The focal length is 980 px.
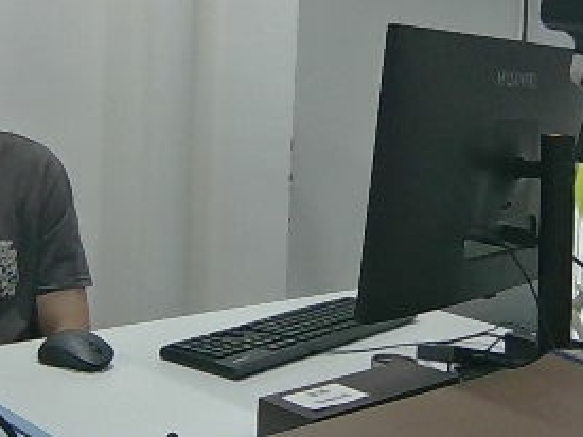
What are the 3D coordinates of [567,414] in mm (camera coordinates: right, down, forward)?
(241, 171, 881)

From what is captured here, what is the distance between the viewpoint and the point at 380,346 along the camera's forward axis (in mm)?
1417

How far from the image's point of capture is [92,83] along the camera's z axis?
274.9 centimetres

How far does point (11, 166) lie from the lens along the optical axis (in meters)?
1.577

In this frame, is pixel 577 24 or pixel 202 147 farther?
pixel 202 147

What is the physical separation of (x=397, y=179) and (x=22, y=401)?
1.652 feet

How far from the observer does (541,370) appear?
1.004 m

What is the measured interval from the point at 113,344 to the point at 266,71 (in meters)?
1.195

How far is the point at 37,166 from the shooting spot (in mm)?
1603

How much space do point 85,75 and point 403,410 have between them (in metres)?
2.063

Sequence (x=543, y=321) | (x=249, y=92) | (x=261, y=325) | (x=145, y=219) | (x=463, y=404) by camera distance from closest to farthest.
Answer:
(x=463, y=404), (x=543, y=321), (x=261, y=325), (x=249, y=92), (x=145, y=219)

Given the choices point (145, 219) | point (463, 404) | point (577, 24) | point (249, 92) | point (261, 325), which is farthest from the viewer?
point (145, 219)

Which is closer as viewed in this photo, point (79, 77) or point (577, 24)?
point (577, 24)

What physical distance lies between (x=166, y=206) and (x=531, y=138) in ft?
5.047

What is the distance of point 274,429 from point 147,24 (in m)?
1.892

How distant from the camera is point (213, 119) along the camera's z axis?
259.3 cm

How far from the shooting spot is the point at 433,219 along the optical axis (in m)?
1.089

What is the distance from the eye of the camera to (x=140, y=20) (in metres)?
2.712

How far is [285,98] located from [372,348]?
1109 mm

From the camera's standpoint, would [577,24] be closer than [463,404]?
Yes

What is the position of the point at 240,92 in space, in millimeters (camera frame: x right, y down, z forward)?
(-131, -324, 2513)

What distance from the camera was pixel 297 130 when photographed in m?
2.413

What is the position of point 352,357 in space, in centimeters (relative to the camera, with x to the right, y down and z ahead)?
(8.5, 18.9, 137.6)
